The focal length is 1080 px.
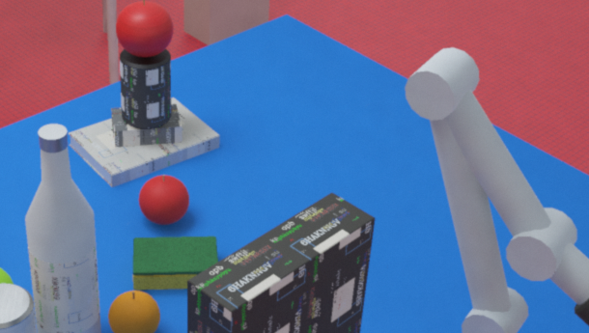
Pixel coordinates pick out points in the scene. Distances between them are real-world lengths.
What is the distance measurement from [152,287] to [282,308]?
1.443 feet

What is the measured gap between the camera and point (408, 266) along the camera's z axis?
1461mm

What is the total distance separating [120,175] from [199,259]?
0.769 feet

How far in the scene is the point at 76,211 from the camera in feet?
3.873

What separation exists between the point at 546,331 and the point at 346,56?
0.713 meters

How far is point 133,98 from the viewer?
5.139ft

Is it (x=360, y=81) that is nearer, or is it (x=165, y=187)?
(x=165, y=187)

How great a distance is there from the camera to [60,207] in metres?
1.169

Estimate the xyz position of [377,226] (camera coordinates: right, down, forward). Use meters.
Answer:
(0.116, 0.084, 1.529)

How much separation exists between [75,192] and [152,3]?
17.23 inches

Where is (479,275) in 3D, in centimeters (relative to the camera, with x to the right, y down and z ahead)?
(20.0, 11.8, 118.1)

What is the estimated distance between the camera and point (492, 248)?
1.171m

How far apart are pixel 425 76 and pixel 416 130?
65.5cm

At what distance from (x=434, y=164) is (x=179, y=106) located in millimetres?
410

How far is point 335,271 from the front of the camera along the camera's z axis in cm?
102.8

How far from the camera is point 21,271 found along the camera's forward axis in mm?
1405

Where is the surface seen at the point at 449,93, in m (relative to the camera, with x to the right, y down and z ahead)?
(0.153, -0.073, 1.078)

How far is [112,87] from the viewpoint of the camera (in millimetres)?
1789

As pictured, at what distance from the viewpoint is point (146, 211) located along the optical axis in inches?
58.01
